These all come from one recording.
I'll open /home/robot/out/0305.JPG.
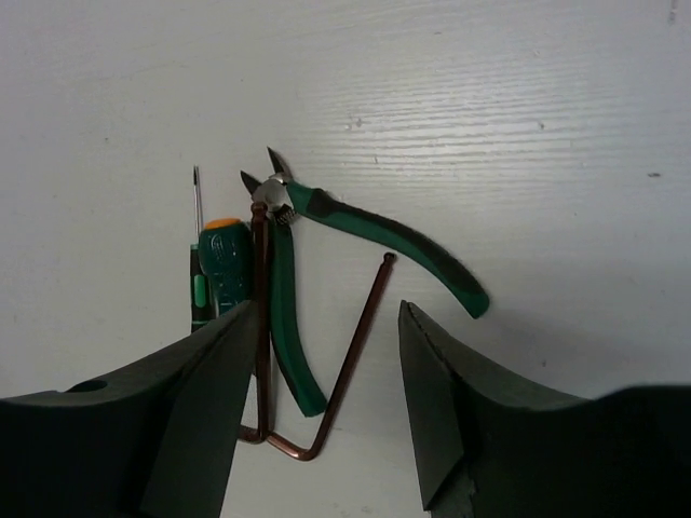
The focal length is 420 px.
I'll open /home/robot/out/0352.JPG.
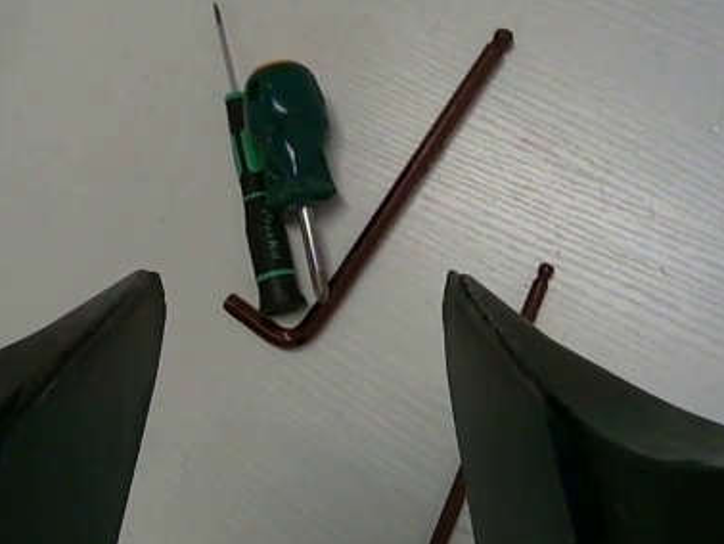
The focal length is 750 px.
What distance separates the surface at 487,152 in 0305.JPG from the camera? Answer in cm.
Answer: Maybe 20.5 centimeters.
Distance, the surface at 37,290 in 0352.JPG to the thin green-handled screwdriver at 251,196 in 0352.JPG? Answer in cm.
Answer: My estimate is 11.6 centimeters.
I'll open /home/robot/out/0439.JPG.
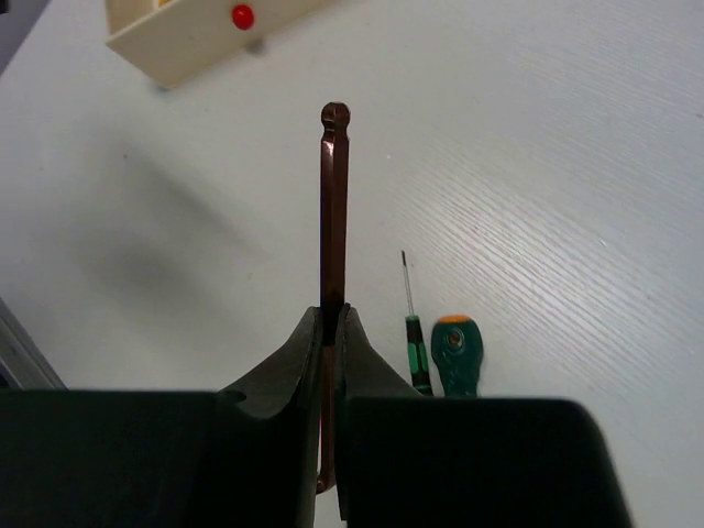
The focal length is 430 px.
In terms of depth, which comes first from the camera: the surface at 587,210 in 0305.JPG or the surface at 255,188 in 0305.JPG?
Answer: The surface at 587,210 in 0305.JPG is closer.
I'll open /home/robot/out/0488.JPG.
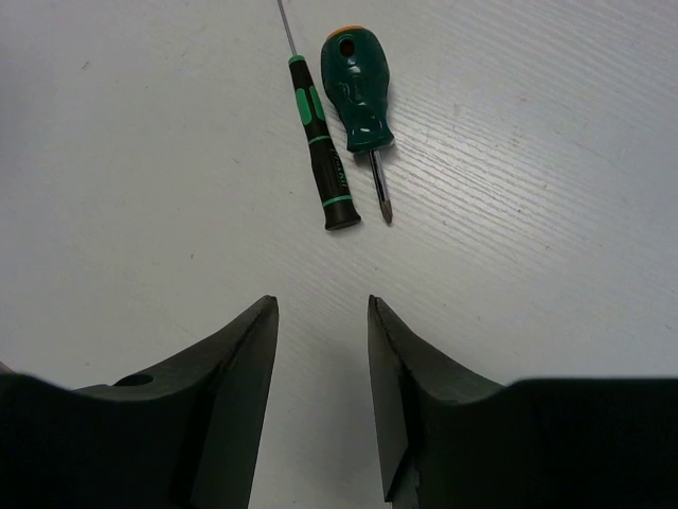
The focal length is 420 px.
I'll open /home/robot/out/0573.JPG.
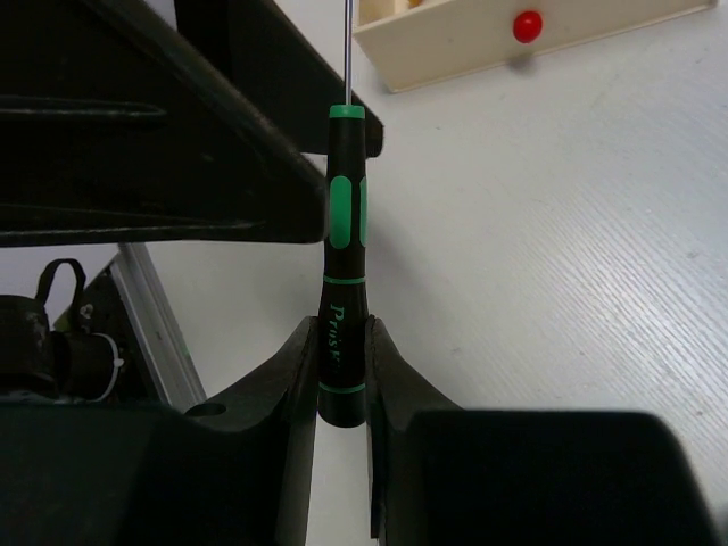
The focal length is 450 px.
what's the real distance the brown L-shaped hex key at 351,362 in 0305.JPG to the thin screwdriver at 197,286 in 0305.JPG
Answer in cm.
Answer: 10.9 centimeters
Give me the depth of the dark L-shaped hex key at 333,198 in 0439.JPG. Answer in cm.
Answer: 12.4 centimeters or so.
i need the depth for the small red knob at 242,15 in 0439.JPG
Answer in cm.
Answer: About 36.3 centimeters from the camera.
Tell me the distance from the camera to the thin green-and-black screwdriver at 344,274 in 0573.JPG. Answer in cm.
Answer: It's roughly 13.3 centimeters from the lens.
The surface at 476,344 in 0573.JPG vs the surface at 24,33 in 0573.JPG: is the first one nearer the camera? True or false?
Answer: false
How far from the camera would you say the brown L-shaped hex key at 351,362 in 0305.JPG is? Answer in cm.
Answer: 24.3 centimeters, roughly.
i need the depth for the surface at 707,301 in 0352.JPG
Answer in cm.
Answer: Looks like 27.5 centimeters.
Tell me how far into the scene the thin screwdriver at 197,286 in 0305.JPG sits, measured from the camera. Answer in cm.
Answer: It's about 26.8 centimeters away.
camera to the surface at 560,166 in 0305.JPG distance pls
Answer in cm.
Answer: Around 19.4 centimeters.
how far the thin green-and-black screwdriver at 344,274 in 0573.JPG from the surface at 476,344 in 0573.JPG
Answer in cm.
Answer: About 19.2 centimeters.
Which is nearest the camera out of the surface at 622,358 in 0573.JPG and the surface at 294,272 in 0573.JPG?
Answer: The surface at 622,358 in 0573.JPG is nearer the lens.
